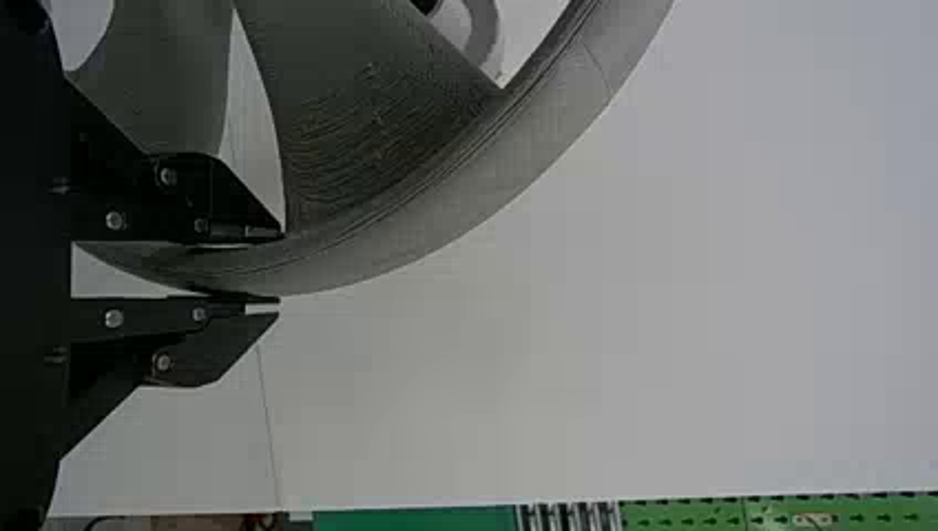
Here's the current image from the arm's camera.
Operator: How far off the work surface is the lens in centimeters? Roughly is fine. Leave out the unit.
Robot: 33
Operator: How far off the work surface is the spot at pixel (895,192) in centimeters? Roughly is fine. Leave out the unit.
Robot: 0
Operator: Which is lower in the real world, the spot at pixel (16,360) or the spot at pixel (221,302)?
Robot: spot at pixel (221,302)
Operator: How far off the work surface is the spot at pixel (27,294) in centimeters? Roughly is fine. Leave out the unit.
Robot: 27
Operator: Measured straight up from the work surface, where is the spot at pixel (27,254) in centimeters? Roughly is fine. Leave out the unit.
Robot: 27
